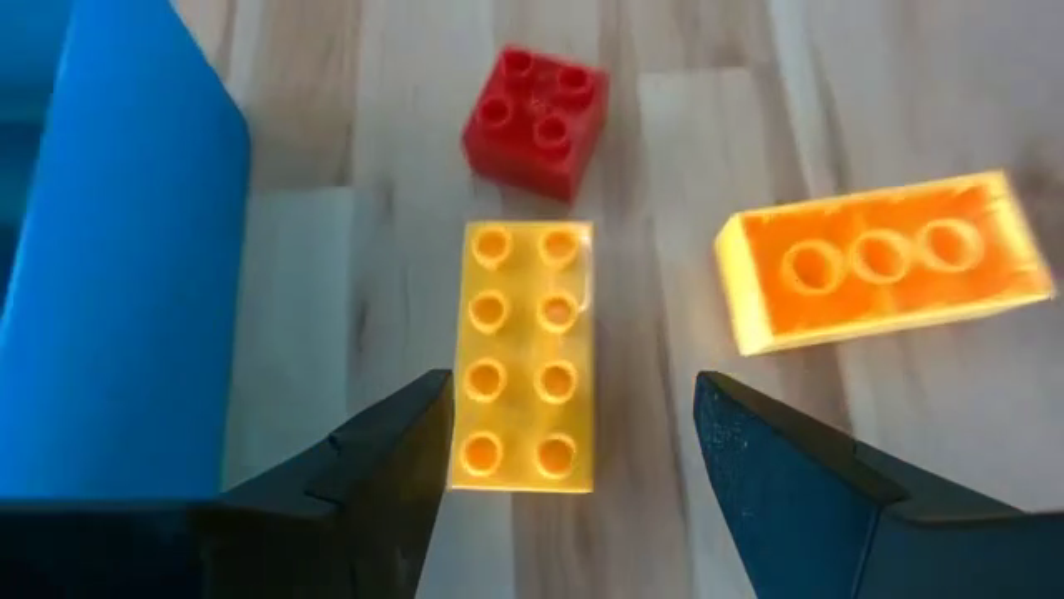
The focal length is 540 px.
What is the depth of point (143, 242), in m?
0.11
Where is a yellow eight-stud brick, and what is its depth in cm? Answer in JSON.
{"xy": [524, 360], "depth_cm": 12.3}
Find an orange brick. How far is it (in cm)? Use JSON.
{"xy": [880, 285], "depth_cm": 12.2}
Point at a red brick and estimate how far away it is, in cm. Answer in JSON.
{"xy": [536, 113], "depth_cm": 14.1}
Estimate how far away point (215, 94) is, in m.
0.14
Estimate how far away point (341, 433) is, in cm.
7.7
